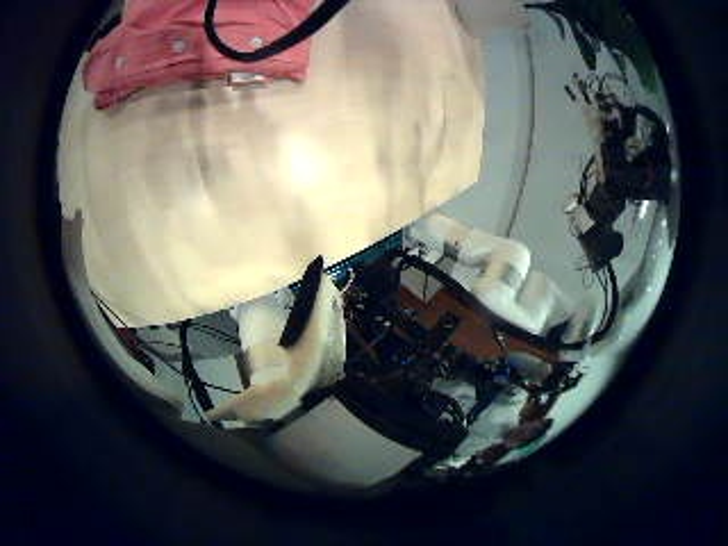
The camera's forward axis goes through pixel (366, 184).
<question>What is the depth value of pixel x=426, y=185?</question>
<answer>40.7 cm</answer>
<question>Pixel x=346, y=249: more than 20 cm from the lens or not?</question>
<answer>Yes</answer>
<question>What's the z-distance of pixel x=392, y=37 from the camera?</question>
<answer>24.3 cm</answer>
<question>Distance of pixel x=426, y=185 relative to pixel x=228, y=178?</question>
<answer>39.0 cm</answer>
